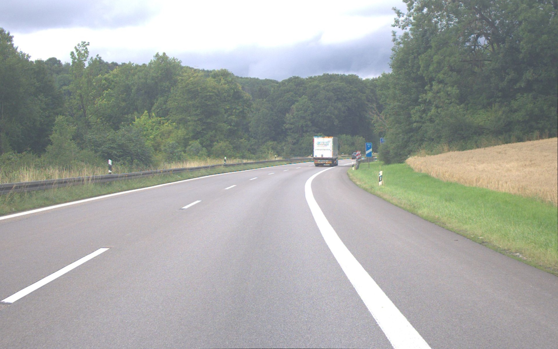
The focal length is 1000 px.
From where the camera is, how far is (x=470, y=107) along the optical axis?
7953 centimetres

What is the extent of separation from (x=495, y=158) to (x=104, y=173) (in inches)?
1128

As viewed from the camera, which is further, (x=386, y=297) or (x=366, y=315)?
(x=386, y=297)

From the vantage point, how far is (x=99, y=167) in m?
45.8

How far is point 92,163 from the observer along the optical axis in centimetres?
4561

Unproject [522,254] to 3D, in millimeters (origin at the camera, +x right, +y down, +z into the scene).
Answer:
(3939, 1331, 15972)

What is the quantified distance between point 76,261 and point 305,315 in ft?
18.0

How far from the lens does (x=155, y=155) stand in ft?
203

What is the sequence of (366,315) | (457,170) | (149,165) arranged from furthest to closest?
(149,165) → (457,170) → (366,315)

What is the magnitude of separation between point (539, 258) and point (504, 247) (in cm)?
194

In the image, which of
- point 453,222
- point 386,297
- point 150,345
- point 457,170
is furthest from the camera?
point 457,170

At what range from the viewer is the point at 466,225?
2159cm

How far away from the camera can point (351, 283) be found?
12.2 metres

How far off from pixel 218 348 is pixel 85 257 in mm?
7180

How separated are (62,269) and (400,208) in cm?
1723

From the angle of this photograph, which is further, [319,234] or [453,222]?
[453,222]

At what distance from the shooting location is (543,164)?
52590 millimetres

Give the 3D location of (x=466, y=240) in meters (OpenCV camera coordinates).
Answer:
(3.56, 1.29, 18.69)

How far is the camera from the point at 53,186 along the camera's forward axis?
31908mm

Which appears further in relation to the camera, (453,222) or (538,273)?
(453,222)

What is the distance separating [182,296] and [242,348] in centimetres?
304

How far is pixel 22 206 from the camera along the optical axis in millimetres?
26605

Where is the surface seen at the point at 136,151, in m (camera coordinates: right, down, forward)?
(-8.46, -1.14, 59.76)
